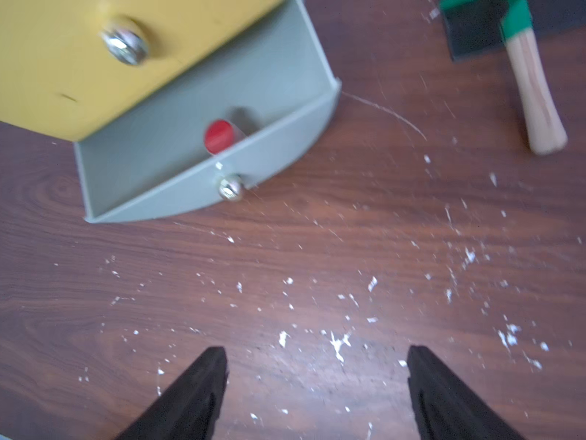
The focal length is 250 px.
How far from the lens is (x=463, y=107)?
22.8 centimetres

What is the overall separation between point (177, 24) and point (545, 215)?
31.2 centimetres

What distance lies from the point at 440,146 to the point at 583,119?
115mm

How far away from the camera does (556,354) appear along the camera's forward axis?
0.192 metres

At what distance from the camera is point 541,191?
8.05 inches

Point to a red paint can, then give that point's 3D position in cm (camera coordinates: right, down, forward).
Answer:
(219, 136), at (-6.7, -7.1, 22.9)

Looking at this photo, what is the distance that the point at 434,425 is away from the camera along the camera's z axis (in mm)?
75

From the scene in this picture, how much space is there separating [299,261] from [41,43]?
0.228 meters

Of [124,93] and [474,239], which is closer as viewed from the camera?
[124,93]

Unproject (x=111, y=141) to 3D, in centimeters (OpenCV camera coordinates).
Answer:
(-16.8, -6.8, 23.7)

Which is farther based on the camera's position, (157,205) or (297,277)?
(297,277)

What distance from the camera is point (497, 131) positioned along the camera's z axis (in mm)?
218

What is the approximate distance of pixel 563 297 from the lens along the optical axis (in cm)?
19.4

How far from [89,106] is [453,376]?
0.845 feet

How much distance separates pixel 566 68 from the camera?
0.206 m

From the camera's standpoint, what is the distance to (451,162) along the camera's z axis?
22.7 cm

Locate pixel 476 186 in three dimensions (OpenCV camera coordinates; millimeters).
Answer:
(169, -29, 219)
